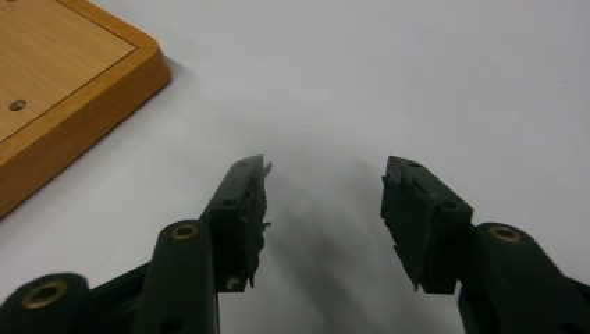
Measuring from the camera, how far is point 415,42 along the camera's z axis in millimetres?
179

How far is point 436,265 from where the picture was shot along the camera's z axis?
0.072 meters

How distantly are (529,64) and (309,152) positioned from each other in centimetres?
14.5

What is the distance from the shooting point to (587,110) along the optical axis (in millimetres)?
158

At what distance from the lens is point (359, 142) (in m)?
0.141

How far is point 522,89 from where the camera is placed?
0.164 metres

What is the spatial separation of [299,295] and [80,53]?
0.140 metres

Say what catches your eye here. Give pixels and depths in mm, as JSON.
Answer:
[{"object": "tray", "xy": [77, 77], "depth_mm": 127}]

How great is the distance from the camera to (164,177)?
129 millimetres

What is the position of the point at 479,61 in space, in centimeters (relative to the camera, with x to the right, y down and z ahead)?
(10.7, -6.1, 17.3)

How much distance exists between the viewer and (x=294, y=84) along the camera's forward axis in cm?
15.9

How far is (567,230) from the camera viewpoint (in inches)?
4.88

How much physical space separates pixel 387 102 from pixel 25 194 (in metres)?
0.163

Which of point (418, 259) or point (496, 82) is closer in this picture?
point (418, 259)

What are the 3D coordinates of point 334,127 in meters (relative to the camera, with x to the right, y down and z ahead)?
(0.019, -0.019, 0.146)

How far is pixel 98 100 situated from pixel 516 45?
22.9cm

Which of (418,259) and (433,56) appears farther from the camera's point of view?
(433,56)

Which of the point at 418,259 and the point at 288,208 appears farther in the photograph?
the point at 288,208
